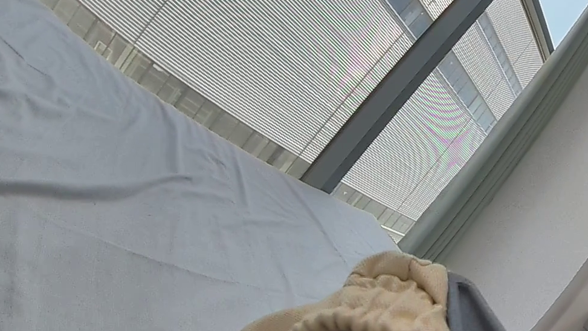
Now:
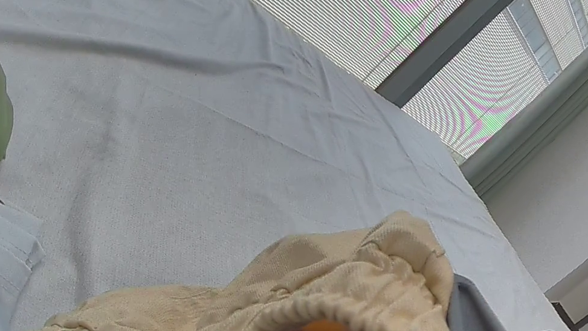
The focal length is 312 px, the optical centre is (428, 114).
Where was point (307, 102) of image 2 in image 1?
[218, 213]
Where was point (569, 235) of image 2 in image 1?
[523, 292]
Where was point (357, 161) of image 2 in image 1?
[276, 272]
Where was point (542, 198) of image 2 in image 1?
[489, 259]
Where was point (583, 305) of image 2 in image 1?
out of view
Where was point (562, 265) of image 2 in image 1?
[522, 323]
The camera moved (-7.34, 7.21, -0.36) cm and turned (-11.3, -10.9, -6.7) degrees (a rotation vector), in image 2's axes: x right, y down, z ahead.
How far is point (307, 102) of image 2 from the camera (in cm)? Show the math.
In image 1: (218, 213)
Lens distortion: too large to triangulate
Depth ≈ 71.8 cm
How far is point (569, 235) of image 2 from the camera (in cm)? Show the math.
In image 1: (523, 292)
Lens distortion: too large to triangulate
Depth ≈ 173.6 cm
